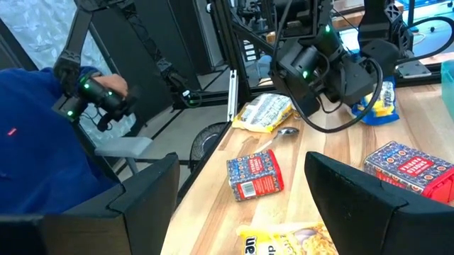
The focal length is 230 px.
From the camera's perspective, does the hand sit right or left of the box at pixel (x=256, y=180)? left
Toward the box at pixel (x=256, y=180), how far does the spoon at pixel (x=289, y=131) need to go in each camera direction: left/right, up/down, forward/back? Answer in cm. 8.9 cm left, 7.2 cm down and 14.0 cm back
